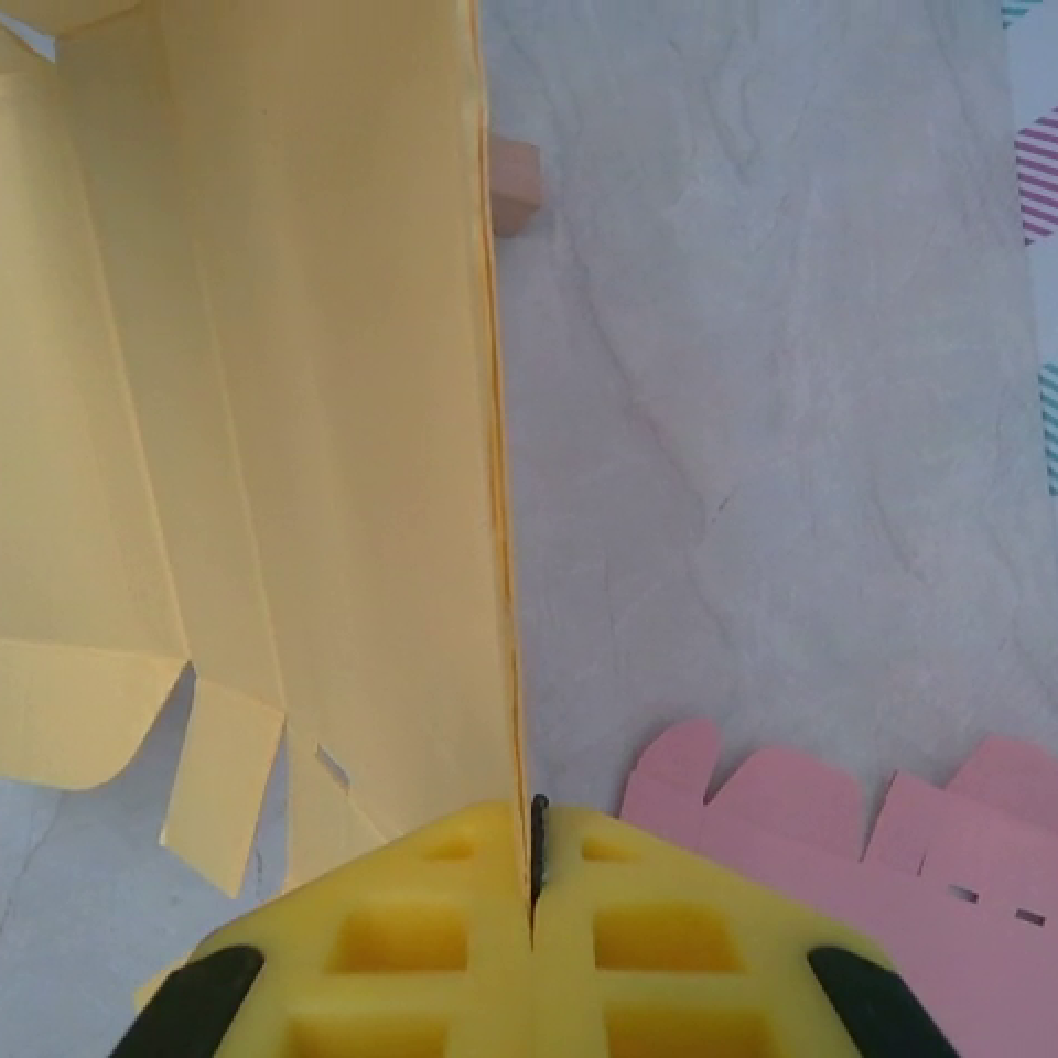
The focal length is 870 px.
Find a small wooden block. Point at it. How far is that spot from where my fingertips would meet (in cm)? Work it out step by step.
Where the fingertips would meet: pixel (534, 858), depth ≈ 9.3 cm
Small wooden block: pixel (514, 164), depth ≈ 37.7 cm
Forward = object depth - fingertip depth = 37.7 - 9.3 = 28.4 cm
Right of the fingertips ≈ -0.4 cm
Down from the fingertips ≈ -19.6 cm
Total distance = √(forward² + right² + down²) = √(28.4² + (-0.4)² + (-19.6)²) = 34.5 cm
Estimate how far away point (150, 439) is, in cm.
19.6
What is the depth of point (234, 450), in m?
0.17
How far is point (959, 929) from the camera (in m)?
0.43
